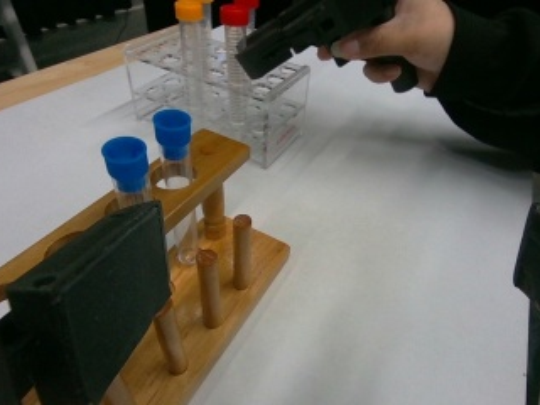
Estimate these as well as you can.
Operator: Tap the blue cap @ [124, 154] on its right side, camera view. Does the blue cap @ [124, 154] end up farther or closer, relative to the red cap @ [237, 19]?
A) closer
B) farther
Robot: B
Operator: Should I tell a person facing the camera to turn to their right from the red cap @ [237, 19] to find the blue cap @ [124, 154]?
A) no
B) yes
Robot: B
Operator: If this photo were converted to a disparity image with closer points shown lighter, which would be lighter, the blue cap @ [124, 154] or the red cap @ [237, 19]?
A) the blue cap
B) the red cap
Robot: A
